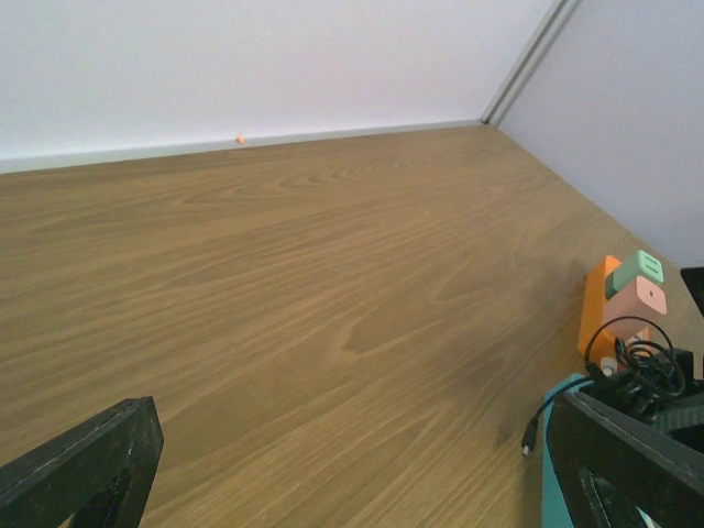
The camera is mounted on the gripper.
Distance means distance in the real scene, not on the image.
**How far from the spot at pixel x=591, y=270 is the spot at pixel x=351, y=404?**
36.5 centimetres

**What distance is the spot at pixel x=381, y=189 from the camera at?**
46.0 centimetres

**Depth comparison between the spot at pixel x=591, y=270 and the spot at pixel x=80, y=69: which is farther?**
the spot at pixel x=591, y=270

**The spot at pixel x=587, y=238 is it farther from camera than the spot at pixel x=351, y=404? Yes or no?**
yes

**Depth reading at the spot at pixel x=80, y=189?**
30.7 centimetres

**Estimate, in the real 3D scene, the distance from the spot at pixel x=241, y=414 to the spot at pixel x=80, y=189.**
20.2 centimetres

